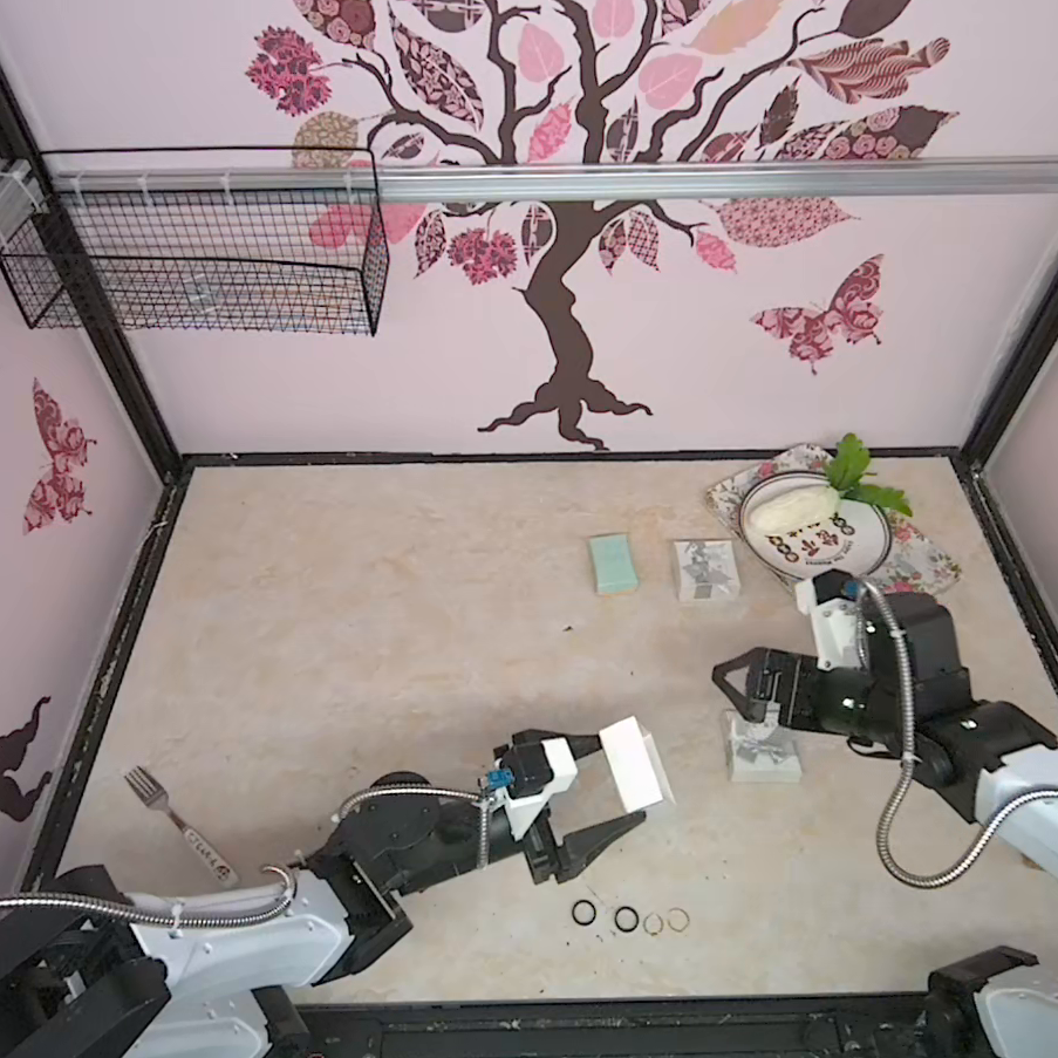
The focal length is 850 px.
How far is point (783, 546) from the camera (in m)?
1.11
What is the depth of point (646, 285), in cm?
107.3
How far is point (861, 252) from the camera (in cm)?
105.7
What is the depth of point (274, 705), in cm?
98.6
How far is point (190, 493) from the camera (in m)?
1.20
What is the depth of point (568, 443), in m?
1.25
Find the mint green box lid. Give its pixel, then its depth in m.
(613, 568), 1.074 m
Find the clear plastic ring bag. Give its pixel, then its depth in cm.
(707, 571), 105.6 cm
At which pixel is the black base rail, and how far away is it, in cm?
(799, 1057), 76.3 cm
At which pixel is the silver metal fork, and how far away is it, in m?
(150, 790), 0.912 m
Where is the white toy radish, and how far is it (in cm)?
(847, 473), 116.1 cm
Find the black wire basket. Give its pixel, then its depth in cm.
(234, 240), 96.9 cm
